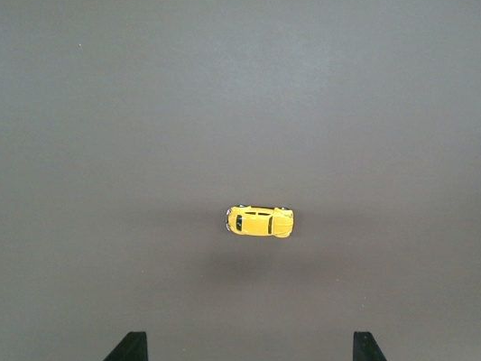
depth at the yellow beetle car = 55.5 centimeters
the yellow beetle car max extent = 11.0 centimeters
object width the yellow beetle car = 4.5 centimeters
